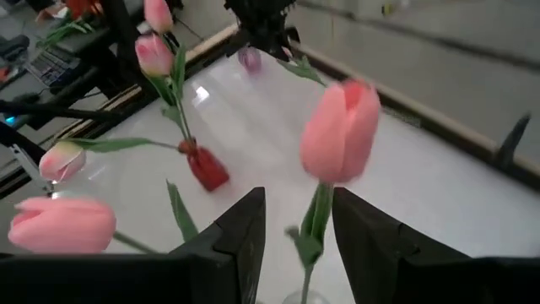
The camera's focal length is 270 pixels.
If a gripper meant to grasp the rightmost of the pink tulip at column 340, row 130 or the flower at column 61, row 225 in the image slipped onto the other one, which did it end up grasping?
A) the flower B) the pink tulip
A) the flower
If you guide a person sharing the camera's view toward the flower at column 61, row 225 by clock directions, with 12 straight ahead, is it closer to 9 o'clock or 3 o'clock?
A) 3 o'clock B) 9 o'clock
B) 9 o'clock
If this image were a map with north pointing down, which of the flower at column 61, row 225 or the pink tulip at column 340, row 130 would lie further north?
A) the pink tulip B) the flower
B) the flower
